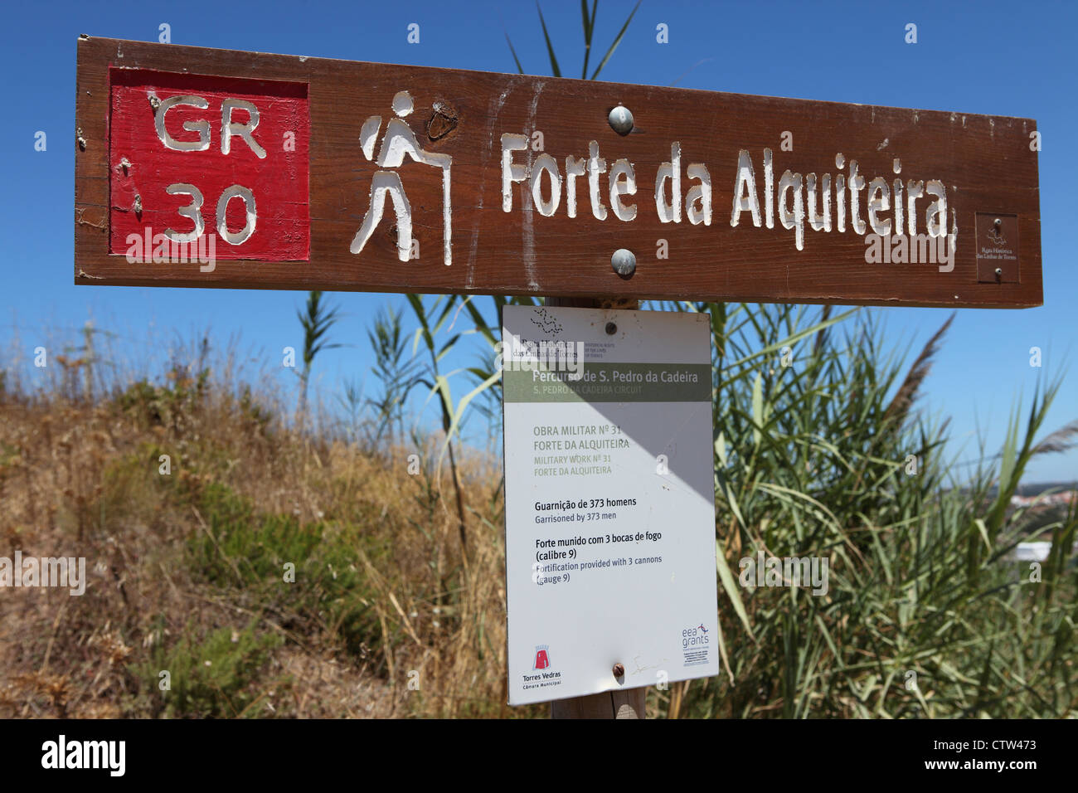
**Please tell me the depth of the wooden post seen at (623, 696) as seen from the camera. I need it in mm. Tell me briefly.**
695 mm or so.

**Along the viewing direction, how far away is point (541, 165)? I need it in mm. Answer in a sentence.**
Its depth is about 649 mm.

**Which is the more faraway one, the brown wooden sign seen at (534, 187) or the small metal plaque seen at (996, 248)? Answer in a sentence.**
The small metal plaque lies farther out.

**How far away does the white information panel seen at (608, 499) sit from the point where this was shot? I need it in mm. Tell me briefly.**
Approximately 668 mm.

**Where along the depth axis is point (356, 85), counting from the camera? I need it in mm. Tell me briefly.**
Depth: 623 mm.

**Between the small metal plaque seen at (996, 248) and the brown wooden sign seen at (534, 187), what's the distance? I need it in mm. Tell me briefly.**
Just about 394 mm.

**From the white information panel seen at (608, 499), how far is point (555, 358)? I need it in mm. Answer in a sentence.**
It's about 110 mm.

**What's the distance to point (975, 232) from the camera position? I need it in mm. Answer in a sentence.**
I'd estimate 749 mm.

